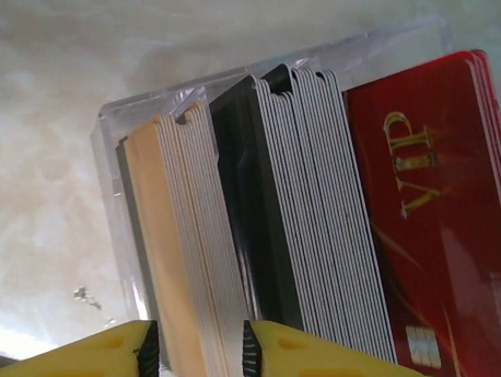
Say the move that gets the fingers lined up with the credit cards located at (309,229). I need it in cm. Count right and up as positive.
[+2.7, +1.4]

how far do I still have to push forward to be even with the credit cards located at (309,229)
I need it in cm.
2.3

